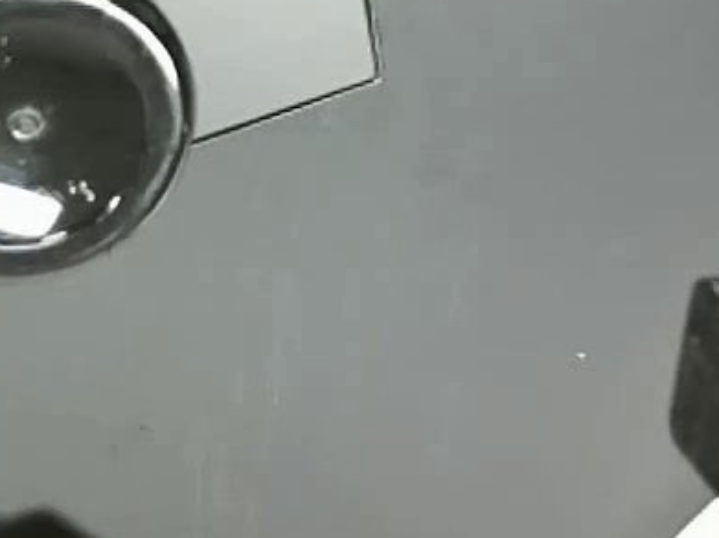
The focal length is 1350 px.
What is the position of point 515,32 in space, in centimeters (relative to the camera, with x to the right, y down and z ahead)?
(5.4, -8.5, 49.8)

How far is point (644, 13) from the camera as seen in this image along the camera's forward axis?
517 mm

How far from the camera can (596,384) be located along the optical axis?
0.614 metres

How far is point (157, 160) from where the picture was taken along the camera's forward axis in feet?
0.808

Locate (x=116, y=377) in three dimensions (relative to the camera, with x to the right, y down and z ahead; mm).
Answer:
(-92, 42, 513)

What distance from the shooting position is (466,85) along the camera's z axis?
0.503m

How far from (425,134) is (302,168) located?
48 mm

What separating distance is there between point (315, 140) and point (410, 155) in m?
0.039

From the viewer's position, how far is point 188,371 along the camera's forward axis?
52.5 centimetres

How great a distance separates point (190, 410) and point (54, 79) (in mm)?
319

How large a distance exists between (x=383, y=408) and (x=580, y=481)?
0.116 metres

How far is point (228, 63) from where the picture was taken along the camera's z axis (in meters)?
0.370

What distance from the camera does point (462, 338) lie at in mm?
570

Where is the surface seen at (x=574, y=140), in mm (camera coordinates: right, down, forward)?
(79, -50, 536)

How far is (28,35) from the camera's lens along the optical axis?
0.224 meters

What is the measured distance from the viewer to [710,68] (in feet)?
1.781
